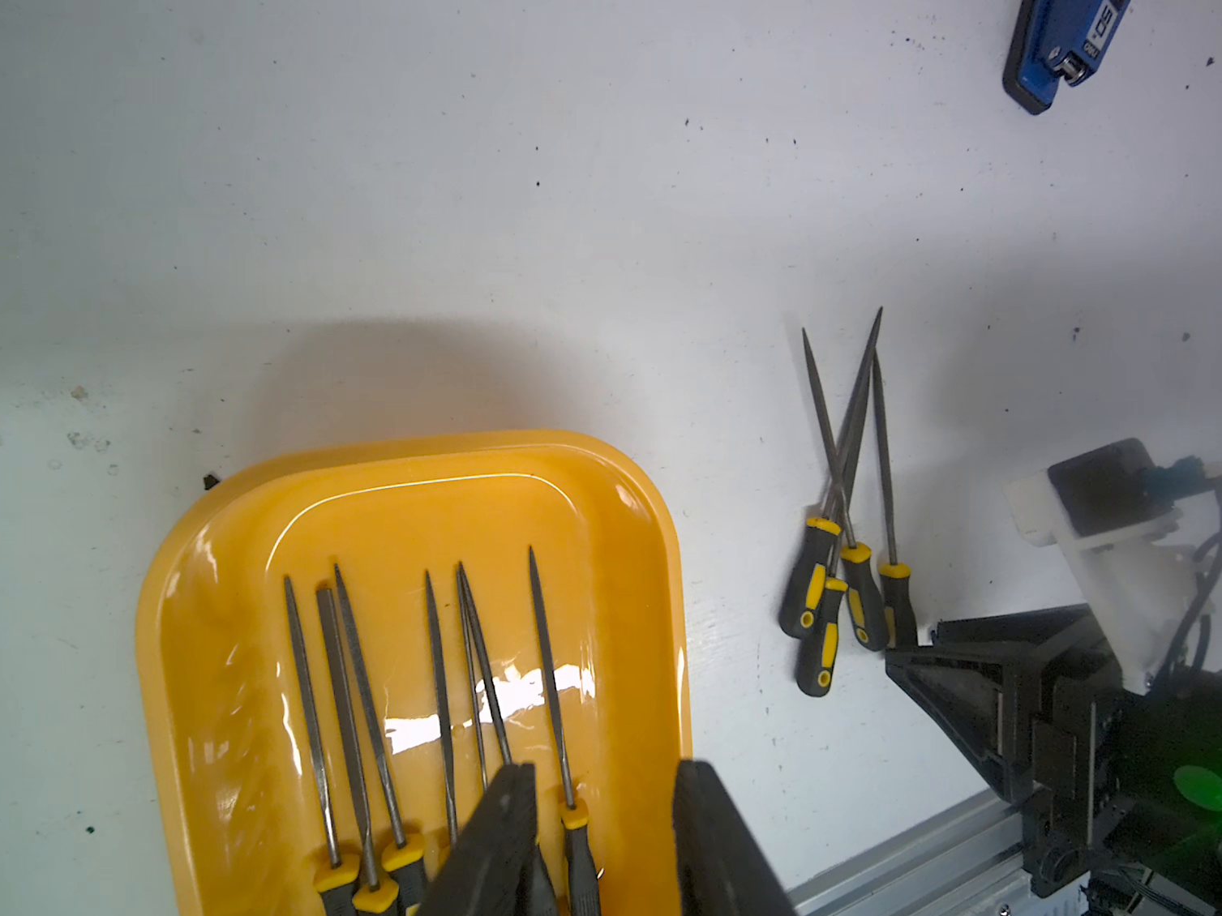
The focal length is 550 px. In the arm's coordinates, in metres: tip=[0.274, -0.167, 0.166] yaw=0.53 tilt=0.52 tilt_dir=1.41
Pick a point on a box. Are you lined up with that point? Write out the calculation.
Box: pixel (178, 589)
Going straight down, the gripper lands at: (485, 574)
Offset right in the picture ≈ -0.093 m
Offset up in the picture ≈ 0.017 m, ignoring height (the point only appears below the landing spot because of the viewpoint)
Picture right, in the arm's axes = (cos(yaw), sin(yaw)) = (cos(0.53), sin(0.53)) = (0.863, 0.506)
Picture up, in the arm's axes = (-sin(yaw), cos(yaw)) = (-0.506, 0.863)
Move = offset right × picture right + offset up × picture up = -0.093 × (0.863, 0.506) + 0.017 × (-0.506, 0.863) = (-0.089, -0.032) m
Goal = tip + move = (0.274, -0.167) + (-0.089, -0.032) = (0.185, -0.199) m
Length of the move = √((-0.089)² + (-0.032)²) = 0.095 m
Lined up (within 0.02 m)? 0.095 ≥ 0.02, so no
